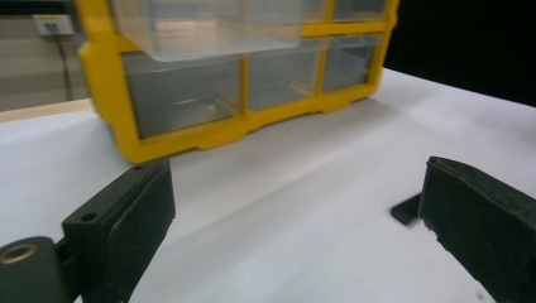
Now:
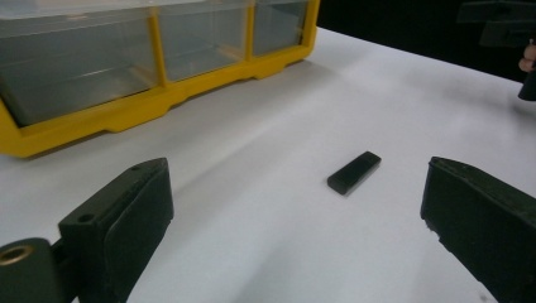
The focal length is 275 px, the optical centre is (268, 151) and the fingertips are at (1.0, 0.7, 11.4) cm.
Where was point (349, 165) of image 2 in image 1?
[414, 199]
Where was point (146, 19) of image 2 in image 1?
[238, 60]
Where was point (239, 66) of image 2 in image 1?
[308, 100]
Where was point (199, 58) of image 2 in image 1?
[271, 92]
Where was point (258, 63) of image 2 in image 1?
[325, 99]
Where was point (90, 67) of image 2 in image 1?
[187, 96]
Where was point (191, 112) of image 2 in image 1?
[264, 139]
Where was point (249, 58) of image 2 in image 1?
[318, 94]
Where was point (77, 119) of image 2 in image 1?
[176, 136]
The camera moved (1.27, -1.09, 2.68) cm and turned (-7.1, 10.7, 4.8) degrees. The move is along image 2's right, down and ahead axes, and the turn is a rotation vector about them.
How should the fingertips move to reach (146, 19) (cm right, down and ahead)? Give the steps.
In image 1: (238, 60)
Lens distortion: small, but the parallax is too slight for a reliable depth
Depth by eye ~ 23.3 cm
Right of the camera = (x - centre x) * depth / focal length = (146 - 268) * 23.3 / 275 = -10.3 cm
Down from the camera = (y - centre y) * depth / focal length = (19 - 151) * 23.3 / 275 = -11.2 cm
From the fingertips = (right, down, depth) - fingertips = (-10.3, -11.2, 23.3) - (1.0, 0.7, 11.4) = (-11.3, -11.9, 11.9) cm
Is that point where the fingertips would close? no
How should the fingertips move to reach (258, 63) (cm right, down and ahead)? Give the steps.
In image 1: (325, 99)
Lens distortion: small
With the camera's turn undone = (325, 99) rotated by (7.1, -10.7, -4.8) degrees = (268, 61)
Parallax in x = 268 - 258 = 10 px
Pixels from centre = 268 - 268 = 0 px
Depth = (focal length * move right - pixels from centre * move ahead) / parallax = (275 * 1.27 - 0 * 2.68) / 10 = (349.25 - 0) / 10 = 349.25 / 10 = 34.9 cm
Right of the camera = (x - centre x) * depth / focal length = (258 - 268) * 34.9 / 275 = -1.3 cm
Down from the camera = (y - centre y) * depth / focal length = (63 - 151) * 34.9 / 275 = -11.2 cm
From the fingertips = (right, down, depth) - fingertips = (-1.3, -11.2, 34.9) - (1.0, 0.7, 11.4) = (-2.3, -11.9, 23.5) cm
Is that point where the fingertips would close? no
